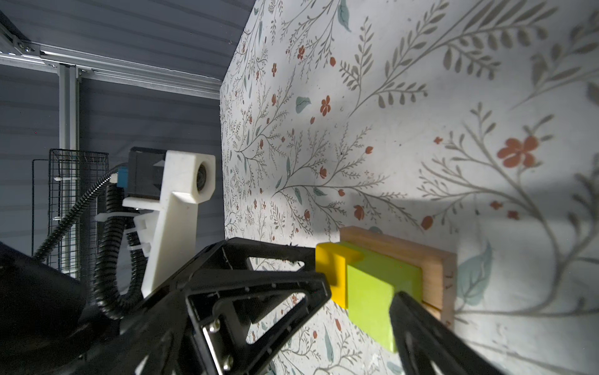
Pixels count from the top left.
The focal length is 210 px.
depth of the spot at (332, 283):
0.133 m
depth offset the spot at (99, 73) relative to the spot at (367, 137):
0.400 m
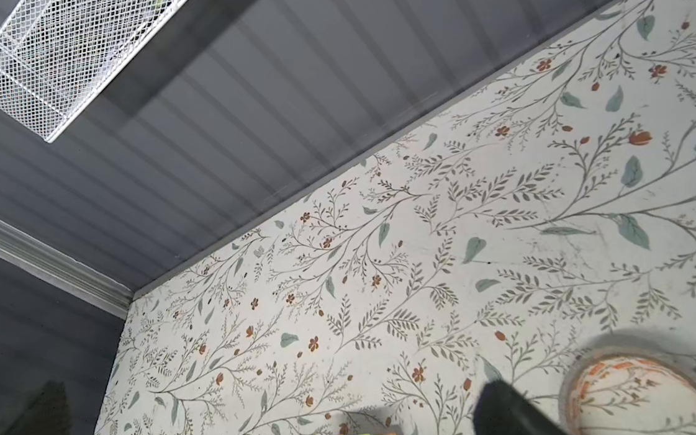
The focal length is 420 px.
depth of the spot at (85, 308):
0.858 m
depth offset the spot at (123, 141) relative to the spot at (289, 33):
0.100 m
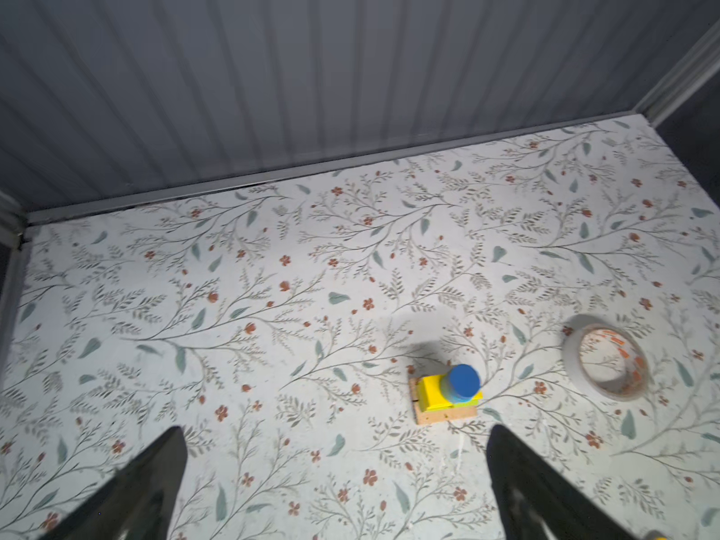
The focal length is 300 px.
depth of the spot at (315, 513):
0.345 m
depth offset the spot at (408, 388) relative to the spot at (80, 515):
0.347 m
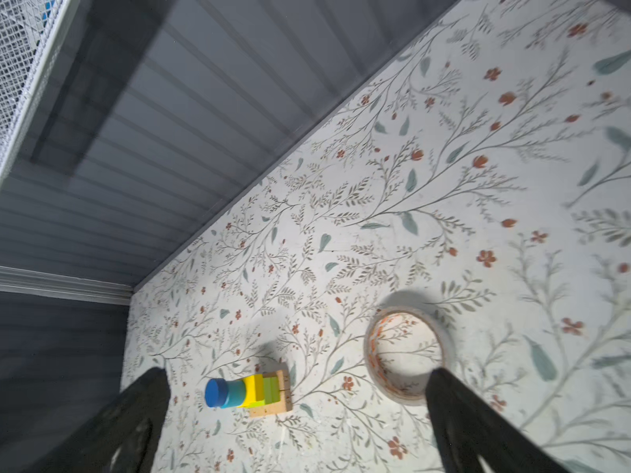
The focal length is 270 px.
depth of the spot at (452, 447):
0.086 m
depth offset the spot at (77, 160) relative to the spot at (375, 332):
0.139 m
